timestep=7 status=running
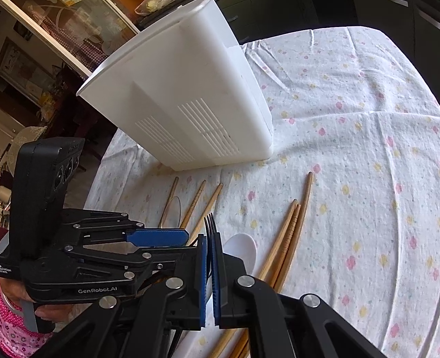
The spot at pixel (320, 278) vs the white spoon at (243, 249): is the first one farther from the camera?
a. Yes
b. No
b
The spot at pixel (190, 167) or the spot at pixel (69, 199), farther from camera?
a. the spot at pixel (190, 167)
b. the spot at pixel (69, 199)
b
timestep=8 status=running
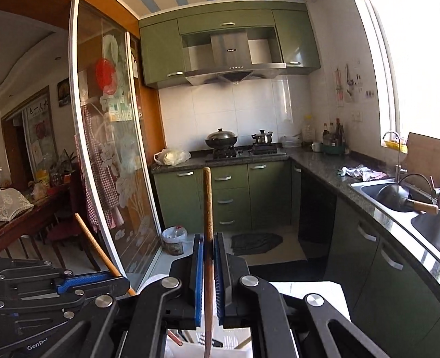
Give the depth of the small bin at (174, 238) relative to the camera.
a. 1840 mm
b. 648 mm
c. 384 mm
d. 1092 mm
a
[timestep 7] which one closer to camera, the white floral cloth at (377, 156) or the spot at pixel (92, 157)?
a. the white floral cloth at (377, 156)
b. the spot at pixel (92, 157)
a
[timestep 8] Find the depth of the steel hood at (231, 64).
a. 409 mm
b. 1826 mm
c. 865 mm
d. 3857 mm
b
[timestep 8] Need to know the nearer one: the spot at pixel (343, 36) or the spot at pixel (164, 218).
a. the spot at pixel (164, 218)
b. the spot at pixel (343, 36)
b
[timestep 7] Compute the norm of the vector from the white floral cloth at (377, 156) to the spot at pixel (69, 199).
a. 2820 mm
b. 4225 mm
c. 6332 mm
a
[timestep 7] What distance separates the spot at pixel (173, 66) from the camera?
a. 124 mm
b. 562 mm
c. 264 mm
a
